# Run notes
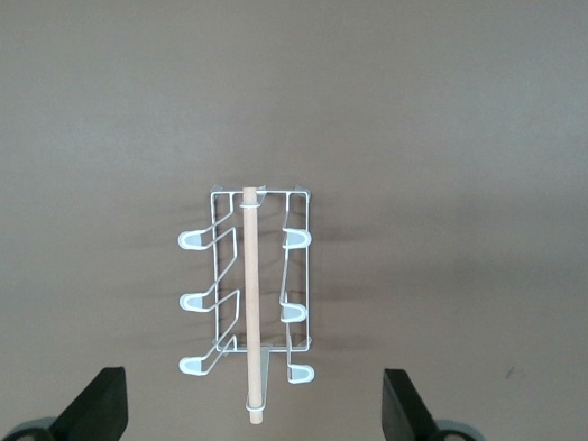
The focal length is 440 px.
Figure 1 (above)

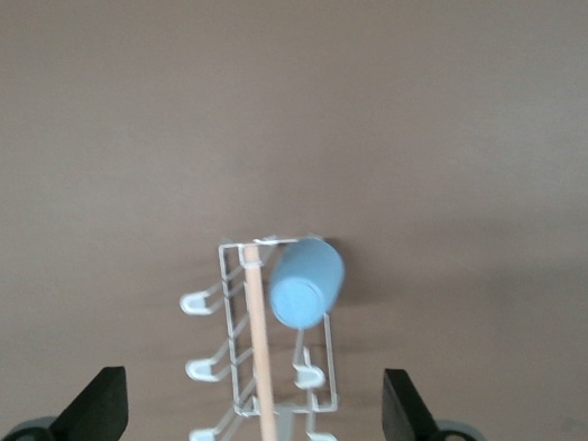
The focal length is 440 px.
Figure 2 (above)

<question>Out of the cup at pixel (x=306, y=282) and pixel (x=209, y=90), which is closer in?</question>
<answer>cup at pixel (x=306, y=282)</answer>
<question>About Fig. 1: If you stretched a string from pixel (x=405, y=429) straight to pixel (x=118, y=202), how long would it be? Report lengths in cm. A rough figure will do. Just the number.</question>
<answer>56</answer>
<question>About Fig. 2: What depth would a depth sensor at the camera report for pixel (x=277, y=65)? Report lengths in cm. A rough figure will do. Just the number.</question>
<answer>56</answer>
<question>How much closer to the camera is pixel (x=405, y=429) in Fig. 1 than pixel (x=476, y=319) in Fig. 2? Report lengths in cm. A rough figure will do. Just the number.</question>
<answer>44</answer>
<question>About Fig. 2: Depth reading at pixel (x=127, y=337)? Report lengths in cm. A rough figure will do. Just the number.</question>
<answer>59</answer>
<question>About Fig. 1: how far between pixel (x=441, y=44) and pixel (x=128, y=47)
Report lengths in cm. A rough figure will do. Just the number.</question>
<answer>41</answer>
